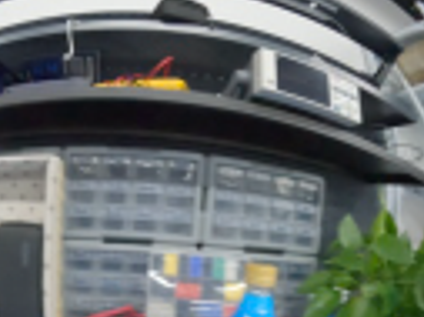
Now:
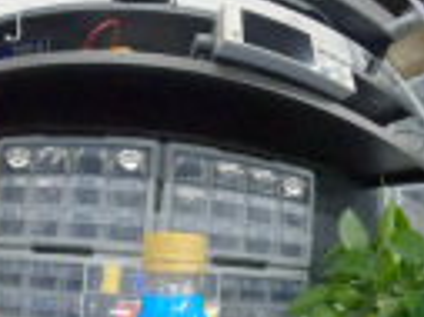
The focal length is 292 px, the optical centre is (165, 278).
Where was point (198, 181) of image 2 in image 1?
[234, 187]
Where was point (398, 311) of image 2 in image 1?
[375, 296]
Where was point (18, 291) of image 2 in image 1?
[89, 274]
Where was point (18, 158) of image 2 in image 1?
[85, 166]
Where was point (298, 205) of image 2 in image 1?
[310, 205]
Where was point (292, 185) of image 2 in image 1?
[306, 189]
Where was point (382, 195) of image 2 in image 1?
[384, 189]
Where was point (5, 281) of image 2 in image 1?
[77, 266]
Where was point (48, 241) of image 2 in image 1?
[116, 234]
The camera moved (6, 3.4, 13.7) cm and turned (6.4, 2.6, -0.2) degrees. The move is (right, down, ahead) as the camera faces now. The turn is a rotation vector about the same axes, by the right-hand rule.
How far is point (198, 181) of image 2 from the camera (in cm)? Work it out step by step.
In image 1: (234, 187)
Lens distortion: too large to triangulate
Depth by eye ≈ 43.4 cm
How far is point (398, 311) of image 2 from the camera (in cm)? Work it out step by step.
In image 1: (375, 296)
Lens distortion: too large to triangulate
Depth by eye ≈ 23.6 cm
